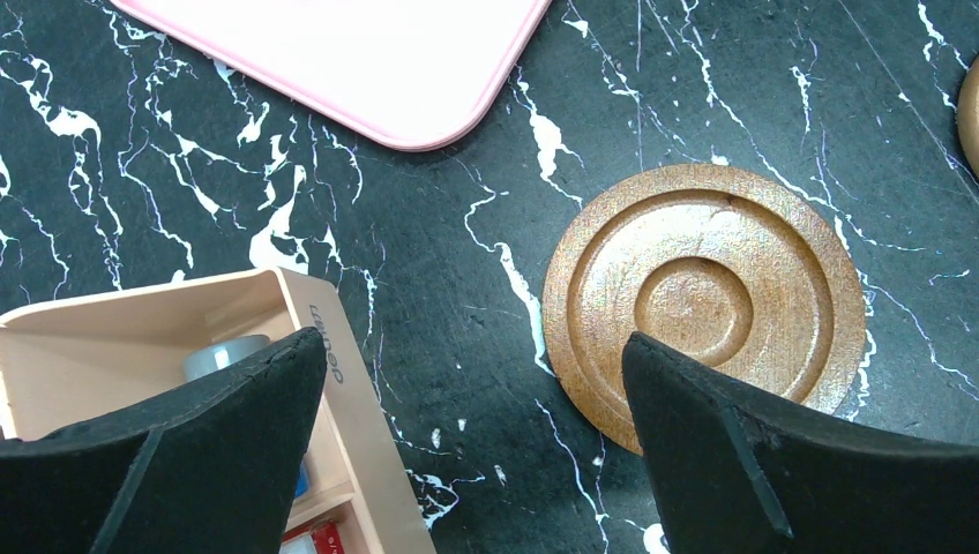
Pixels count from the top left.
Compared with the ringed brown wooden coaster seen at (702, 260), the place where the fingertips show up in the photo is lower.
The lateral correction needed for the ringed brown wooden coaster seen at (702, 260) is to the right.
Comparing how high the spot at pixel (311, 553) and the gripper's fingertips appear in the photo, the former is lower.
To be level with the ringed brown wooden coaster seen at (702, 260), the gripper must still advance 4.1 cm.
